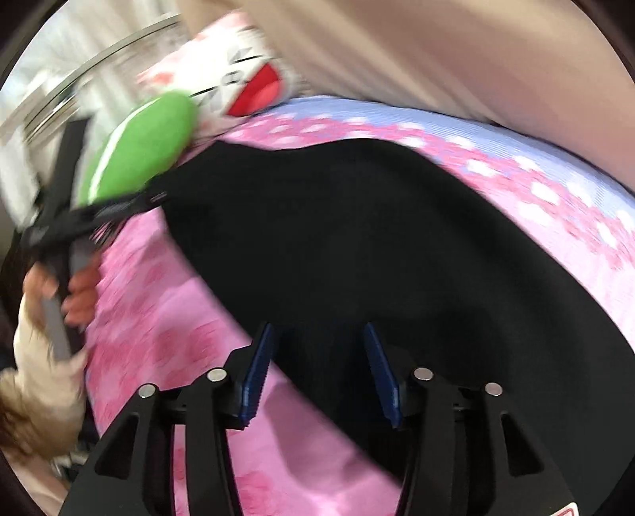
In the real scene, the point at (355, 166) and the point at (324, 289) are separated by 13 centimeters, point to point.
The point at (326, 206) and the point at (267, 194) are 7 centimeters apart.
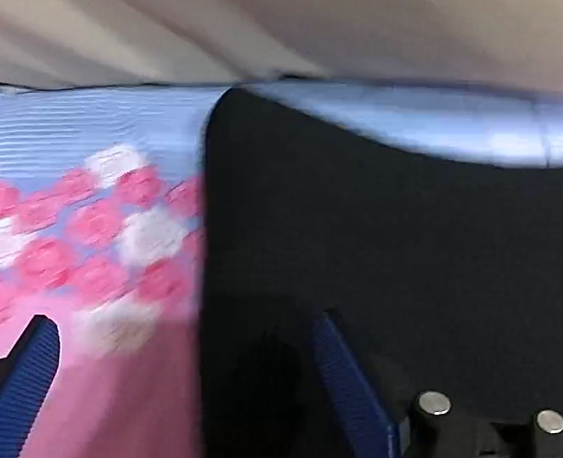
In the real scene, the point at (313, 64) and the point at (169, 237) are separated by 16 centimeters, point to point.
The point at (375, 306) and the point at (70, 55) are 27 centimeters apart.
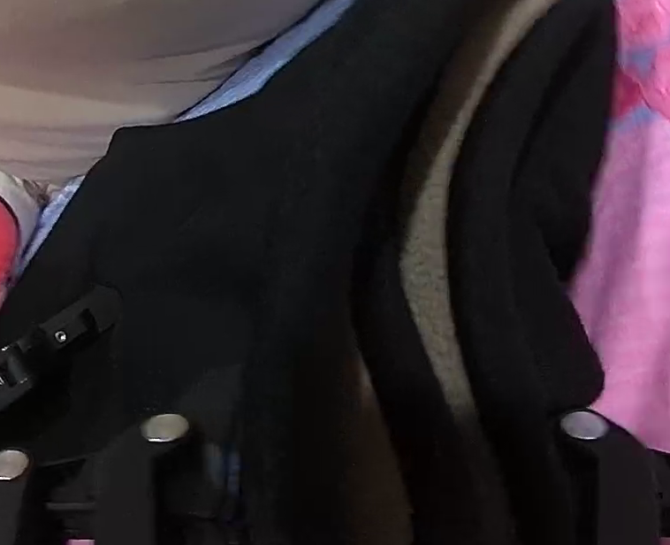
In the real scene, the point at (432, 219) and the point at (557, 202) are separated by 4 centimeters, point to point.
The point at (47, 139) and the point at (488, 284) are 53 centimeters apart.
